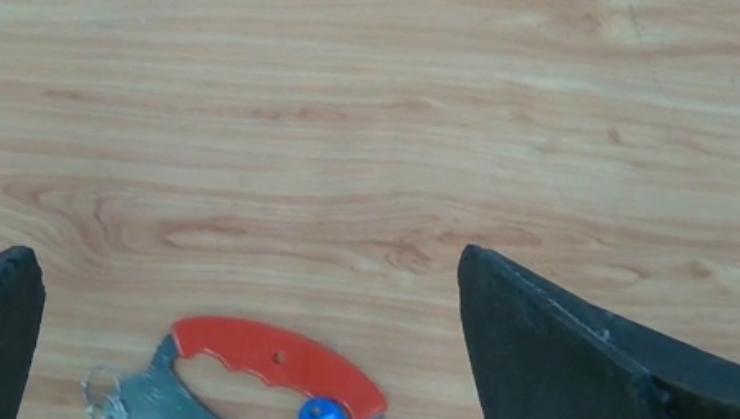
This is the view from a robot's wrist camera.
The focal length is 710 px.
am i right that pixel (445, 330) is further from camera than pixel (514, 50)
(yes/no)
no
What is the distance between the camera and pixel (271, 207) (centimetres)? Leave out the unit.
40.0
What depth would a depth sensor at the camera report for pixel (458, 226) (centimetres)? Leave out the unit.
40.2
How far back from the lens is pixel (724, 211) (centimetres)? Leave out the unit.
41.2
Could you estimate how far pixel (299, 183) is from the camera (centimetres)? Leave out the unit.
40.6
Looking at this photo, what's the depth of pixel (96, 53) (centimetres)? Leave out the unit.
42.9
